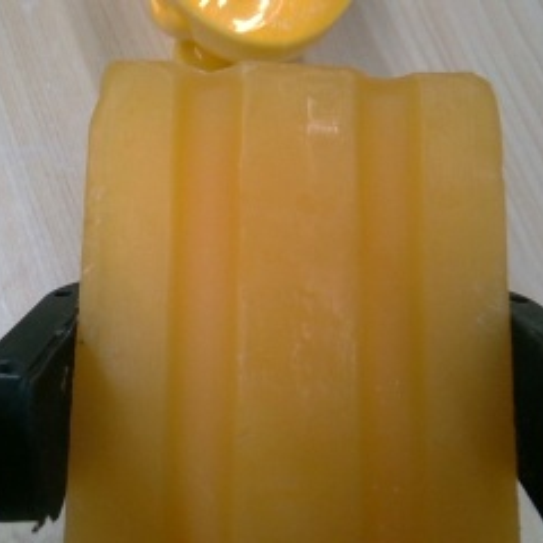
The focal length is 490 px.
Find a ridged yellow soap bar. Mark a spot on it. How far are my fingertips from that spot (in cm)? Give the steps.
Where the fingertips would meet: pixel (271, 299), depth ≈ 11.2 cm
Ridged yellow soap bar: pixel (295, 403), depth ≈ 7.1 cm
Forward = object depth - fingertip depth = 7.1 - 11.2 = -4.1 cm
Right of the fingertips ≈ 0.0 cm
Down from the fingertips ≈ 1.3 cm
Straight-line distance = sqrt(forward^2 + right^2 + down^2) = sqrt((-4.1)^2 + 0.0^2 + 1.3^2) = 4.3 cm
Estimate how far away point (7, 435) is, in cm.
6.4
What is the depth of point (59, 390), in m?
0.070
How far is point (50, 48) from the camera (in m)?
0.186
